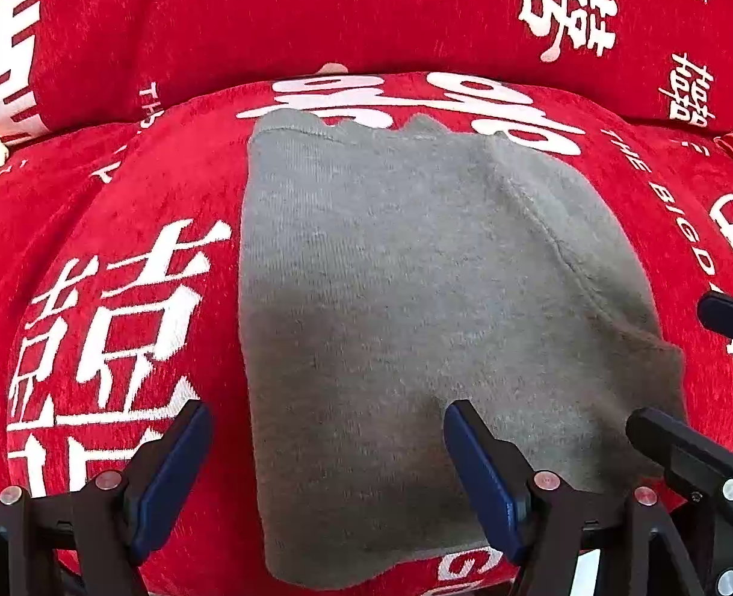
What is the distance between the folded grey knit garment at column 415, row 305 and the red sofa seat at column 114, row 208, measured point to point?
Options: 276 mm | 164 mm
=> 276 mm
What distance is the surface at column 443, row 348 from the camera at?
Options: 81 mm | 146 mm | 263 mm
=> 146 mm
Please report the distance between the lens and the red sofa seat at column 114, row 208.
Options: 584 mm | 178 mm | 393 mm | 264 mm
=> 264 mm
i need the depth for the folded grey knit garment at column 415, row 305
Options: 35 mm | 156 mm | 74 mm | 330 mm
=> 156 mm
